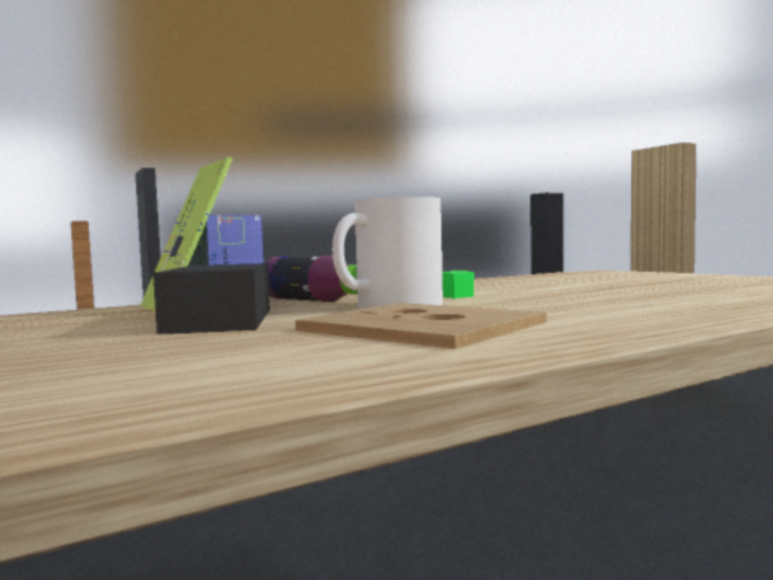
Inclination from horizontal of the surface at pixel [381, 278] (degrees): 90°
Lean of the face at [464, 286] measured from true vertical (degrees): 0°
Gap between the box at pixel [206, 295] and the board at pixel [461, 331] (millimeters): 31 mm
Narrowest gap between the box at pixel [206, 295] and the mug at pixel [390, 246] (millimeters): 61 mm
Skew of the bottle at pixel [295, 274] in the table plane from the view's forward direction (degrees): 52°
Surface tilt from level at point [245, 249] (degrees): 90°
